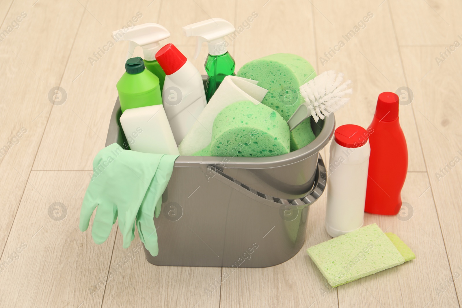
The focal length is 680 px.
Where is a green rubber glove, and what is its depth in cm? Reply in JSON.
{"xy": [126, 194], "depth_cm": 111.8}
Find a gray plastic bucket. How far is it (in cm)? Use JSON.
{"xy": [237, 205], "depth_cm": 116.0}
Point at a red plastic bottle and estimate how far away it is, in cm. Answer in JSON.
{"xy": [385, 158], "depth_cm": 127.2}
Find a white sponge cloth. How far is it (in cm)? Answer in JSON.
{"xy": [216, 106], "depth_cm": 115.9}
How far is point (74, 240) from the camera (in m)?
1.33
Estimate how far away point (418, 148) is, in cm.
148.7
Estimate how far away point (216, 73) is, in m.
1.22
